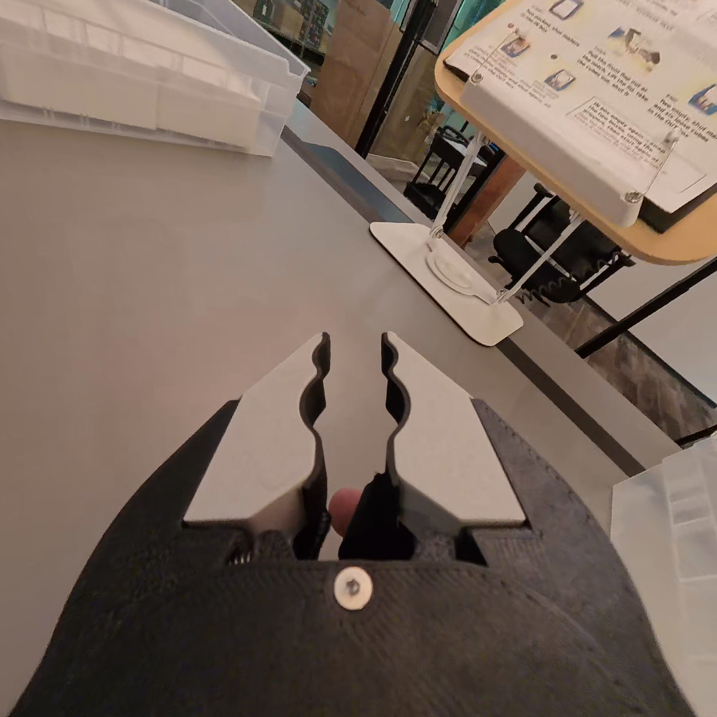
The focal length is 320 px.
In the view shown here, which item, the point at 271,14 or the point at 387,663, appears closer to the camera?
the point at 387,663

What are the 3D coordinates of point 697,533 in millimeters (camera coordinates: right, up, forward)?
(222, -115, 208)

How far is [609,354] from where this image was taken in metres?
3.096

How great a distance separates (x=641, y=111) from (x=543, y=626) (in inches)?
17.69

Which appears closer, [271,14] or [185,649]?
[185,649]

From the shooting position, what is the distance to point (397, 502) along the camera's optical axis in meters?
0.073

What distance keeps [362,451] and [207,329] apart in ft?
0.427

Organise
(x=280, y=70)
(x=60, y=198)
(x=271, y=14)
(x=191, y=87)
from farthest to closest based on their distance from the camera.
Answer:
(x=271, y=14), (x=280, y=70), (x=191, y=87), (x=60, y=198)

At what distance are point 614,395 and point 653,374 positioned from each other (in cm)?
395.0

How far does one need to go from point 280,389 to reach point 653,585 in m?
0.278

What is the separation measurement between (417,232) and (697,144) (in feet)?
0.960

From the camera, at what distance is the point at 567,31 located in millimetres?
344

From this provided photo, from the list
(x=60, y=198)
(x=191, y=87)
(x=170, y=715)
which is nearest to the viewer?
(x=170, y=715)

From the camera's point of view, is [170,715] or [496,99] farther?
[496,99]

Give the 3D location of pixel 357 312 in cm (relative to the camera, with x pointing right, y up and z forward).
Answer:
(-0.1, 4.2, 30.3)

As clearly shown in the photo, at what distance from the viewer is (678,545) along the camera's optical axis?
0.213 m

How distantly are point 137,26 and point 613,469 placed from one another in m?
0.579

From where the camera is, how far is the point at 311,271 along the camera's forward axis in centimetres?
30.9

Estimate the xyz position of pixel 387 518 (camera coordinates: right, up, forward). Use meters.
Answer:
(0.014, -0.079, 0.156)

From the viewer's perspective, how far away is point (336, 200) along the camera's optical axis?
0.439 metres

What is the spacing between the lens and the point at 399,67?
150.2 cm

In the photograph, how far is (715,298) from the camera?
10.517 feet

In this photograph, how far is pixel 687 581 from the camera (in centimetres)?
18.9
